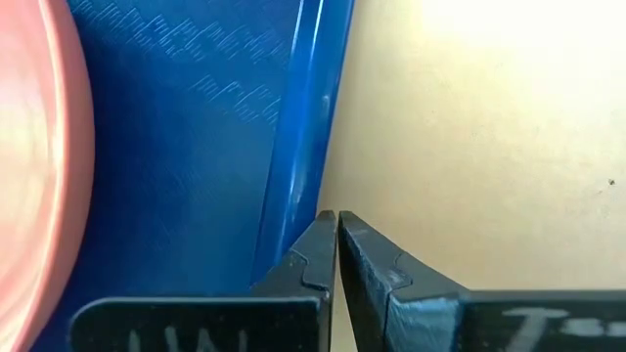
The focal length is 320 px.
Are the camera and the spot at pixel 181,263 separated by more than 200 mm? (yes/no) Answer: No
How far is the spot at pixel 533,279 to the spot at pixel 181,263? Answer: 144 mm
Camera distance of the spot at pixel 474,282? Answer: 126 mm
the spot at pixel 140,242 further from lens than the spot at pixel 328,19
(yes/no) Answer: Yes
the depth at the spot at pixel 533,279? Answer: 124 mm
